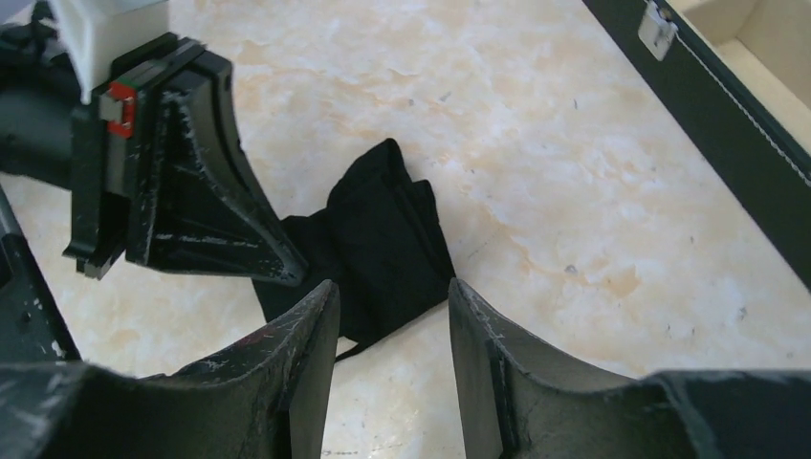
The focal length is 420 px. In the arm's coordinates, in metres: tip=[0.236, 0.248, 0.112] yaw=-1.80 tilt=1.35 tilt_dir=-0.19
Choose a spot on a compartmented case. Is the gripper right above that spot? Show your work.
Compartmented case: at (738, 100)
Where the gripper would land: (429, 346)
Error right in the picture ~ 0.169 m
Error up in the picture ~ 0.105 m
Picture right, in the arm's axes = (cos(yaw), sin(yaw)) = (cos(-1.80), sin(-1.80)) = (-0.227, -0.974)
Picture up, in the arm's axes = (-sin(yaw), cos(yaw)) = (0.974, -0.227)
Move = error right * picture right + error up * picture up = 0.169 * (-0.227, -0.974) + 0.105 * (0.974, -0.227) = (0.064, -0.188) m
New position = tip + move = (0.236, 0.248) + (0.064, -0.188) = (0.300, 0.060) m
Length of the move = sqrt(0.064**2 + (-0.188)**2) = 0.199 m
Lined up (within 0.02 m)? 0.199 >= 0.02, so no
